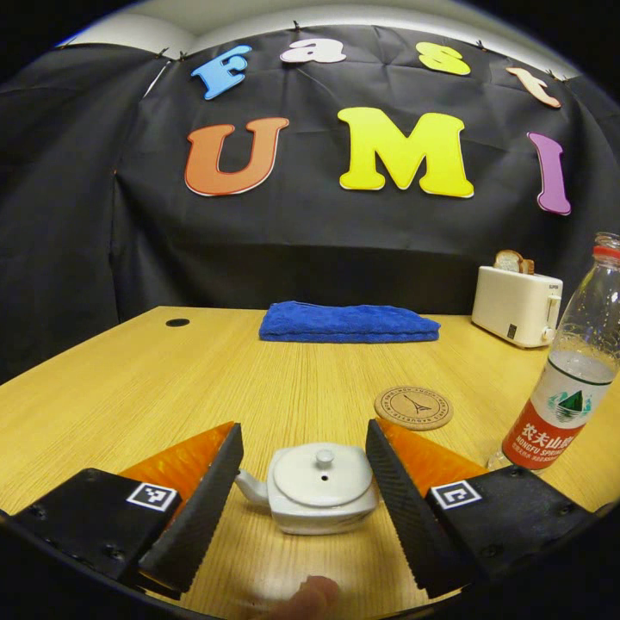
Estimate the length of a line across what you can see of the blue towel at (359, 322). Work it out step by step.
True span: about 33.1 cm
Opposite edges: (263, 320), (439, 325)
Span in pixels = sqrt((439 - 263)^2 + (325 - 320)^2) = 176 px
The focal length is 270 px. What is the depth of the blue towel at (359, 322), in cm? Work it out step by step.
Depth = focal length * true span / span in pixels = 270 * 33.1 / 176 = 50.8 cm
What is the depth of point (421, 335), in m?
0.47
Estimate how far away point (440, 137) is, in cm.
51.0
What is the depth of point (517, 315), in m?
0.41
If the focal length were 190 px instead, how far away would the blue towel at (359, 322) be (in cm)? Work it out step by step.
Depth = focal length * true span / span in pixels = 190 * 33.1 / 176 = 35.7 cm
